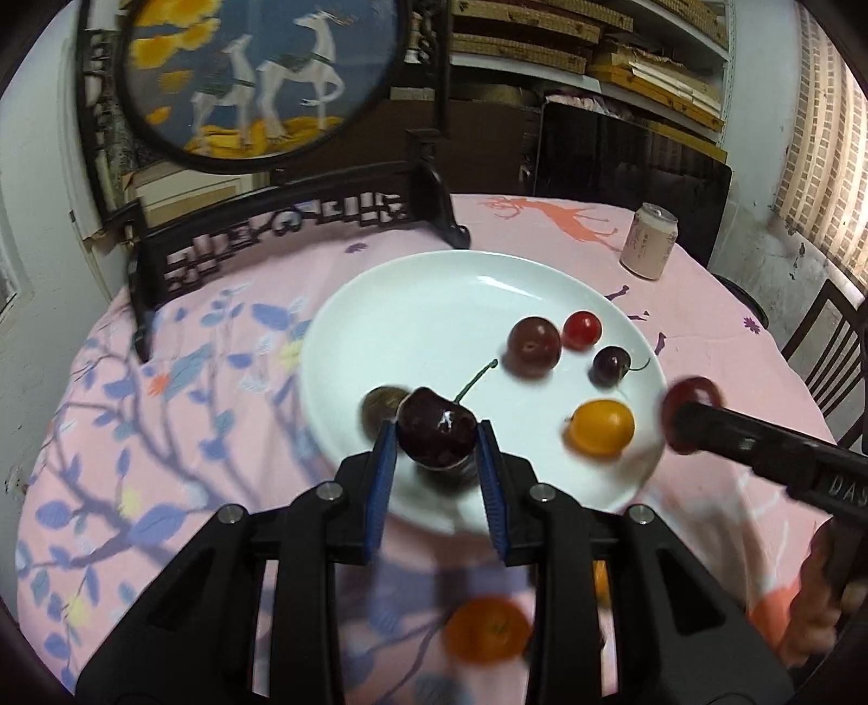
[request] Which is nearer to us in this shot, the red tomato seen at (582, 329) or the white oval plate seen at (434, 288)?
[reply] the red tomato
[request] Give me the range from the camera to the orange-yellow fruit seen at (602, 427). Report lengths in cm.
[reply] 17 centimeters
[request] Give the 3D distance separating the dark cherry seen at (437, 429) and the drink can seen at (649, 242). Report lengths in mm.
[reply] 387 millimeters
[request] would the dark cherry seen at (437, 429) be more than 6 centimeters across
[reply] no
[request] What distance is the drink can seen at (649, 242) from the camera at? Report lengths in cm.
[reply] 34 centimeters
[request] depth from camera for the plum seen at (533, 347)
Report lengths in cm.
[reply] 22 centimeters
